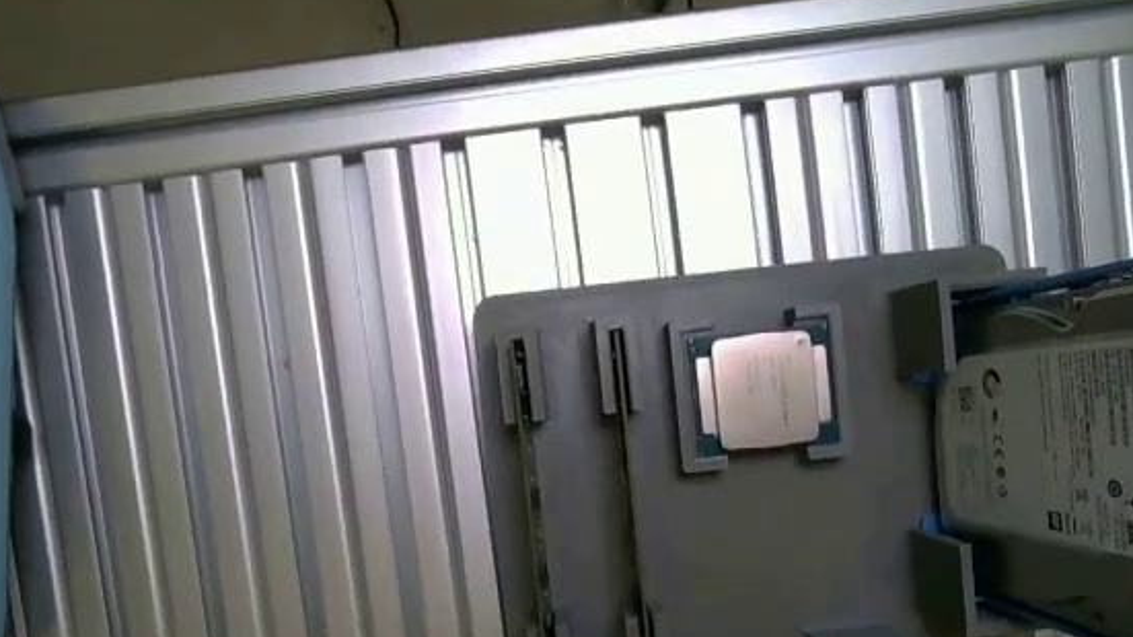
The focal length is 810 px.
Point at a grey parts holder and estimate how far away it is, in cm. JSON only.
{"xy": [698, 570], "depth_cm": 31.7}
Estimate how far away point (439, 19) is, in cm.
116.6
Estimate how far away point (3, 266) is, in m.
0.284
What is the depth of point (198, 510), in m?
0.327
